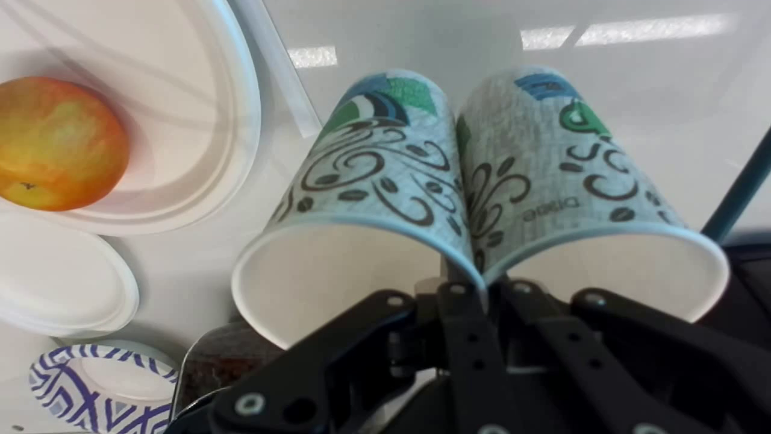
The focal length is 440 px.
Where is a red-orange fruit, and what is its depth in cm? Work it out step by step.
Position in the image: (61, 145)
Edge pixels: (65, 81), (65, 210)
Apparent span = 210 - 81 = 129 px
Real span: about 7.6 cm
Distance = focal length * real span / apparent span = 440 * 7.6 / 129 = 25.9 cm
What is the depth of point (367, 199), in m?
0.13
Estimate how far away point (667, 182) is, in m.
0.30
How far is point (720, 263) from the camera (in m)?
0.13
